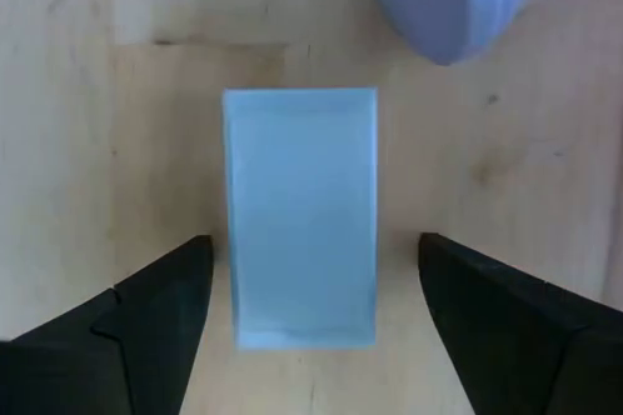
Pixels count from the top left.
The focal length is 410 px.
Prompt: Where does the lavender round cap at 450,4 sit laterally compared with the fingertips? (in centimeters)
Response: right: 1.9

